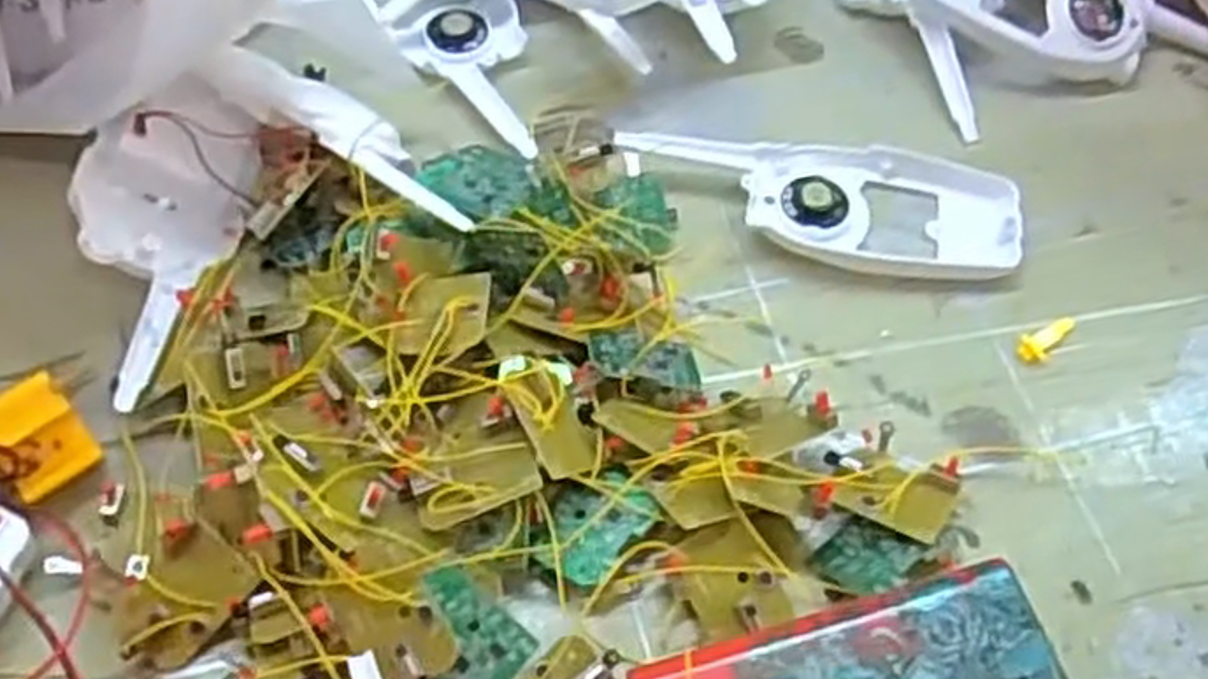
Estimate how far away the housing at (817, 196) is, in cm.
50.8
